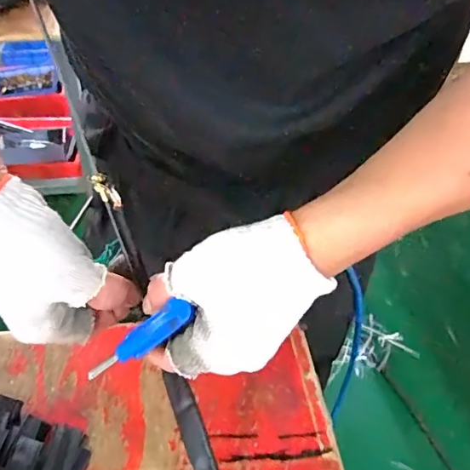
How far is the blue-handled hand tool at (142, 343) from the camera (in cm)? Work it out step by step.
Edges: (89, 379), (189, 302)
Actual size parallel to the image plane ≈ 8.3 cm
Apparent size = √((189 − 89)² + (379 − 302)²) = 126 px
Focal length ≈ 490 px
Distance from the camera = focal length × actual size ÷ apparent size = 490 × 8.3 ÷ 126 = 32.3 cm
